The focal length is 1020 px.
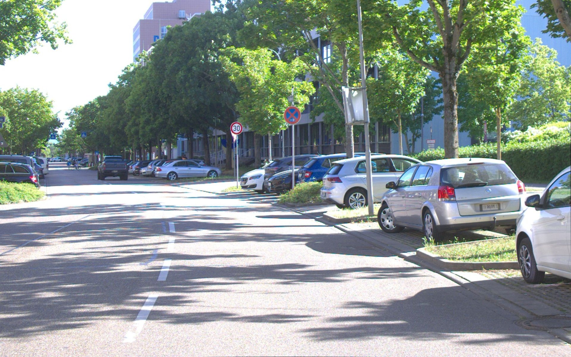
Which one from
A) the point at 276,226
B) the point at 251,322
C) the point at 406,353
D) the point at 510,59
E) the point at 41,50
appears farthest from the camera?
the point at 41,50

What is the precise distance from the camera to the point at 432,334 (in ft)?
30.0

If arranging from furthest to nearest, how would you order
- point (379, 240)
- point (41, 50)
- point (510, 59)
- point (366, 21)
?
1. point (41, 50)
2. point (510, 59)
3. point (366, 21)
4. point (379, 240)

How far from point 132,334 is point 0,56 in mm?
32620

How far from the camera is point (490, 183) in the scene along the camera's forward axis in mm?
17215

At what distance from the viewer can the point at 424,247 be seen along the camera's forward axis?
17426mm

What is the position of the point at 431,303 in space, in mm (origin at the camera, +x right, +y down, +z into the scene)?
(1621, 1400, 11199)

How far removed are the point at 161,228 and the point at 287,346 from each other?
13.8 meters

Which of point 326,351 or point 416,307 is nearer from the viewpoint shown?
point 326,351

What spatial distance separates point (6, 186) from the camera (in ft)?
124

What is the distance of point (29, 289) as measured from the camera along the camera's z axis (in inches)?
486

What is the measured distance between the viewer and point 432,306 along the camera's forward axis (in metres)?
10.9

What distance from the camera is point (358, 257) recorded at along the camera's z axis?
16338 mm

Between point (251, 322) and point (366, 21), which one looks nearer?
point (251, 322)

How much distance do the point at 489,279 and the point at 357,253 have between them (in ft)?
13.8

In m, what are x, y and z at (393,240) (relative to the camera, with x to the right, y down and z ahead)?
(2.06, 1.23, 19.13)

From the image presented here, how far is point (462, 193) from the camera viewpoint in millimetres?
17422

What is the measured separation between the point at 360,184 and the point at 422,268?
12.1m

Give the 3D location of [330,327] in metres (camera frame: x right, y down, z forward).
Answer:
(0.44, 1.42, 9.55)

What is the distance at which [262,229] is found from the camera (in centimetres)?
2226

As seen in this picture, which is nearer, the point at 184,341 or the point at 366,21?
the point at 184,341

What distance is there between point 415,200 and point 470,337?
10351 mm

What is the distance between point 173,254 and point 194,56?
2088 inches
